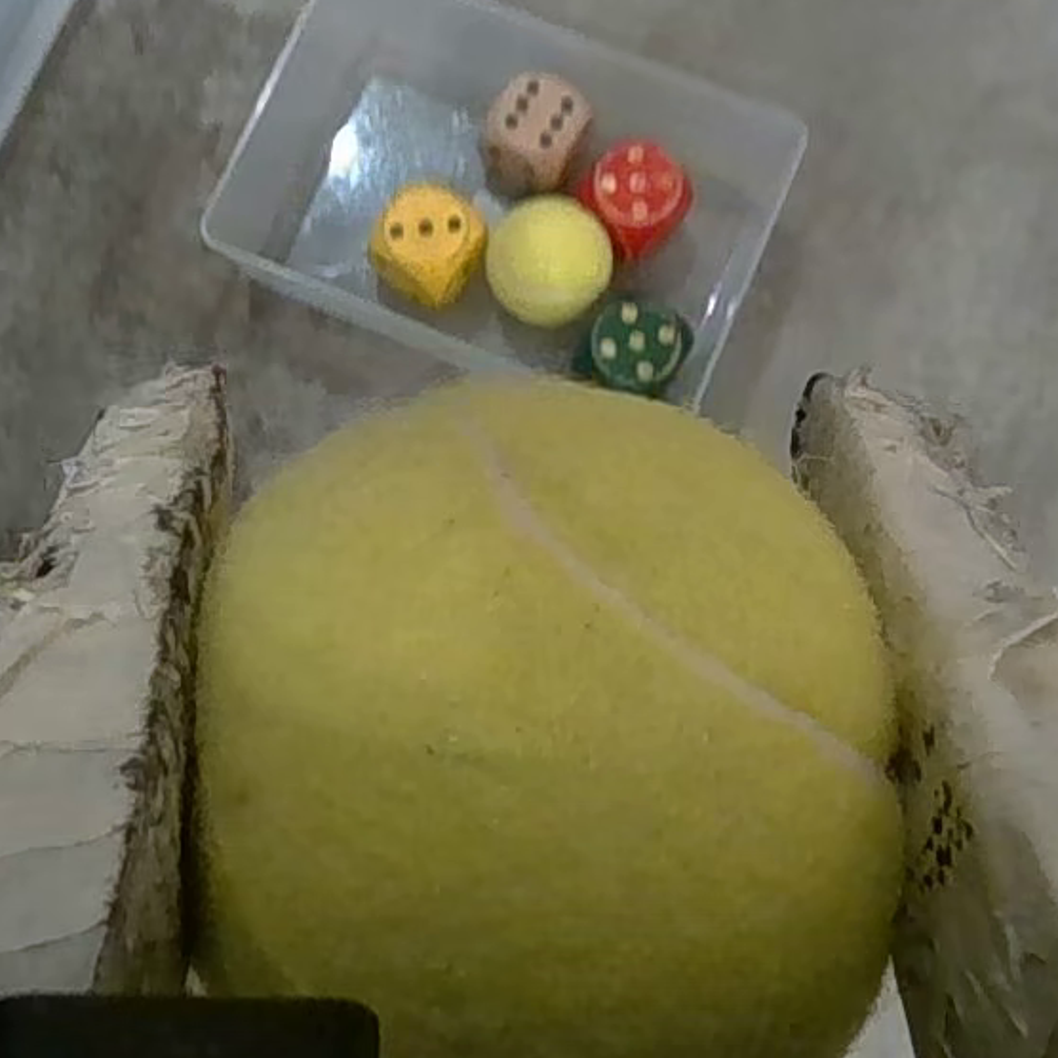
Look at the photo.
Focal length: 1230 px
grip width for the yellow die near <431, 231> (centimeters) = 5.4
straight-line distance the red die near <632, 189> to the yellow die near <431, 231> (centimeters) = 10.6
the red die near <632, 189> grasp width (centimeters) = 5.2
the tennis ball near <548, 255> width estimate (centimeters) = 6.4
